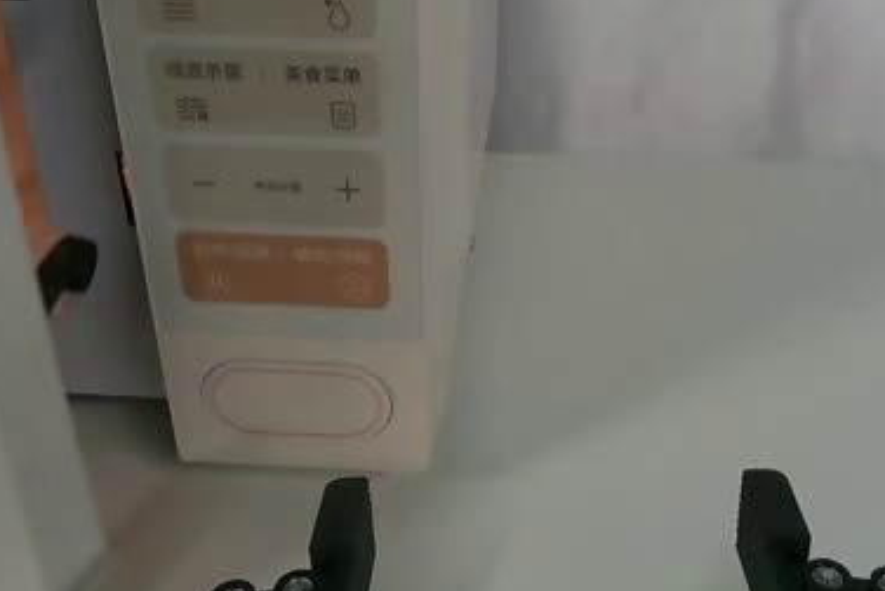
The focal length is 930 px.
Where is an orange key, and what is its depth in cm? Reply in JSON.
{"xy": [283, 271], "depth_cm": 25.9}
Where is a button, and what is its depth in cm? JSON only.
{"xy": [295, 396], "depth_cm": 28.0}
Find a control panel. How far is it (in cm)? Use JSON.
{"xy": [267, 24], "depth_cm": 22.6}
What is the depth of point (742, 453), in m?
0.326
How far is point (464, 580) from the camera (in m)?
0.275
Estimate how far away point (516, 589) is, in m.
0.272
